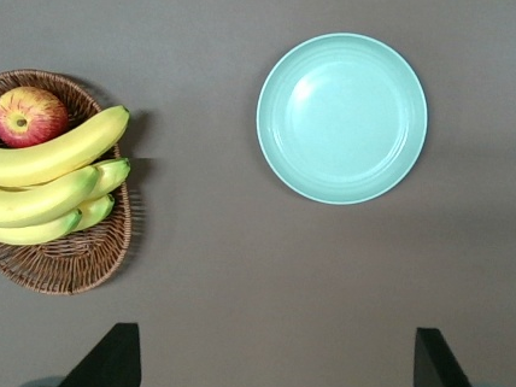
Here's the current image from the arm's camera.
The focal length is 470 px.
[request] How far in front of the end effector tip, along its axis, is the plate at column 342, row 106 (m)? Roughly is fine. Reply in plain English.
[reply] The along-axis distance from the fingertips to the plate at column 342, row 106 works out to 0.41 meters.
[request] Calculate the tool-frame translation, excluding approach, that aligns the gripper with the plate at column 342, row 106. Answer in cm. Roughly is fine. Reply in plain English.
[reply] The alignment correction needed for the plate at column 342, row 106 in the tool frame is 5 centimeters right and 11 centimeters up.
